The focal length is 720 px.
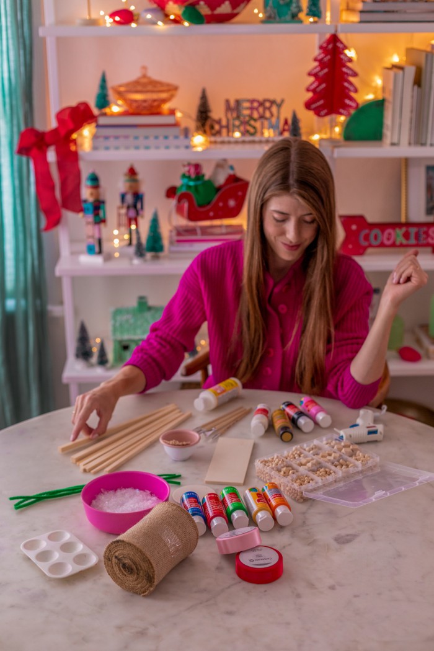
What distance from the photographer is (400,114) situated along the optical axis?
2.51m

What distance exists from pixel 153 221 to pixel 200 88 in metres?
0.55

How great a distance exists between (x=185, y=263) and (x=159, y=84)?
2.06ft

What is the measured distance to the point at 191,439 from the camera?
1500mm

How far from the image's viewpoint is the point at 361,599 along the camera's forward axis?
106 centimetres

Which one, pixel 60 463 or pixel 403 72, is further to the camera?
pixel 403 72

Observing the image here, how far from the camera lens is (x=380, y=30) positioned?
93.7 inches

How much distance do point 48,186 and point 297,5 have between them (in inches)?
41.4

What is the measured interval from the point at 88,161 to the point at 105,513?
74.5 inches

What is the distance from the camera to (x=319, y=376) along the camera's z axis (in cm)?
191

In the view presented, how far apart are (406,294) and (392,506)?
1.93 feet

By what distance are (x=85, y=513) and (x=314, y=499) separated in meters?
0.41

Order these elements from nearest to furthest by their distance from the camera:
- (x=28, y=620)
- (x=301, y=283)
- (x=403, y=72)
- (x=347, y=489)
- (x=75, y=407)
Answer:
(x=28, y=620)
(x=347, y=489)
(x=75, y=407)
(x=301, y=283)
(x=403, y=72)

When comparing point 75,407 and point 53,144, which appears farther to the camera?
point 53,144

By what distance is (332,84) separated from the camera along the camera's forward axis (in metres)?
2.46

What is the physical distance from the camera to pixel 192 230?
2.70 m

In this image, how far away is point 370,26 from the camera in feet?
7.77

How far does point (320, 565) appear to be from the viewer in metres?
1.14

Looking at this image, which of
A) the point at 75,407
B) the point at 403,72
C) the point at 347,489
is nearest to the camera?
the point at 347,489

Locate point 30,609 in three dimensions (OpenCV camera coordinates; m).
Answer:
(-0.27, 0.41, 1.05)

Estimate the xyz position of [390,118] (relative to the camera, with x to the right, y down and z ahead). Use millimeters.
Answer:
(604, -723, 2516)

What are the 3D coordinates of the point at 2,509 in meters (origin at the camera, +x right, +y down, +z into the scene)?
(-0.39, 0.33, 1.29)

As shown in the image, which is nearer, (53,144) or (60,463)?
(60,463)
